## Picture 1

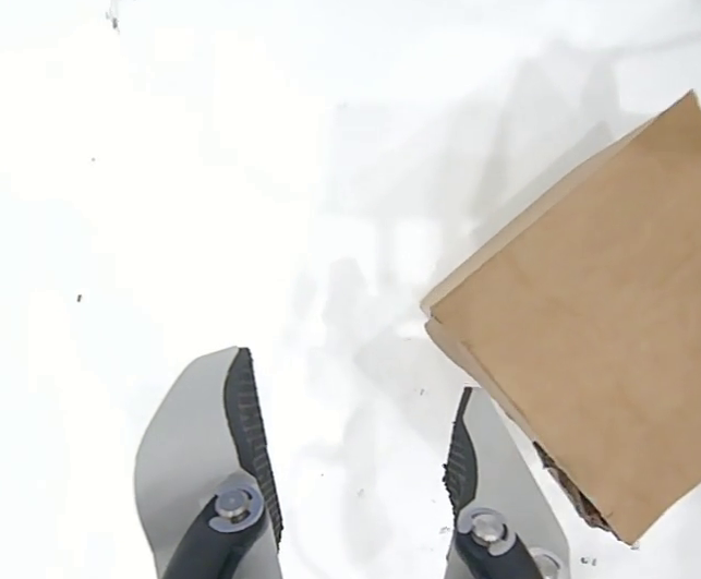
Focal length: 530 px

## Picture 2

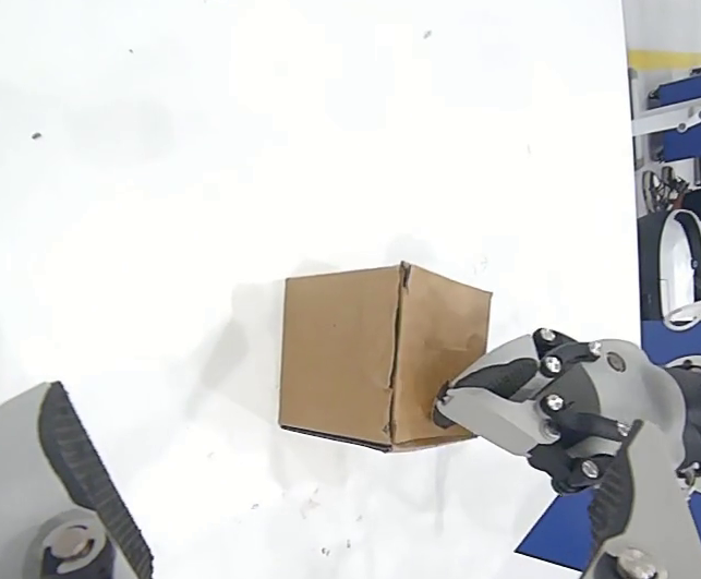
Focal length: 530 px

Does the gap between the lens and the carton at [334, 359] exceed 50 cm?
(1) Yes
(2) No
(2)
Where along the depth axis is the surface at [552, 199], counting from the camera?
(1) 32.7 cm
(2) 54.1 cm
(2)
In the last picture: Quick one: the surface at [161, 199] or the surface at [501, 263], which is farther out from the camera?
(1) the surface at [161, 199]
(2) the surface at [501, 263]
(2)
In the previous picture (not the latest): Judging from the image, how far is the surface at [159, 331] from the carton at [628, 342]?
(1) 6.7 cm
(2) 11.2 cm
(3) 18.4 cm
(3)
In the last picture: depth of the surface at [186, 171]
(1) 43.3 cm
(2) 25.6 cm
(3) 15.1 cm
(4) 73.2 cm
(2)
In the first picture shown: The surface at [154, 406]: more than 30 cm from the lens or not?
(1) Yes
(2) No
(2)
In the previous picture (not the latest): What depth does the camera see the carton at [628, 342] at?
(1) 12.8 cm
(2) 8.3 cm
(1)
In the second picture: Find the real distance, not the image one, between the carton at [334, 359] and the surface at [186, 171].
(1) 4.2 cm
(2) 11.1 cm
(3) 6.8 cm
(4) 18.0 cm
(2)
